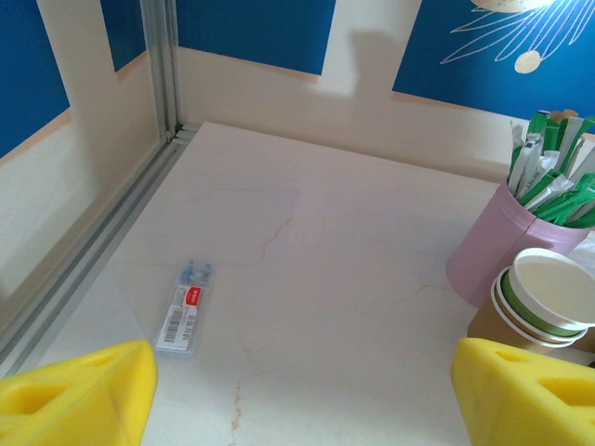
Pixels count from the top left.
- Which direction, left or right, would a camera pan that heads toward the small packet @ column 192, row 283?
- left
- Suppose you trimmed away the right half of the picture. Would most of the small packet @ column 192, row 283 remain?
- yes
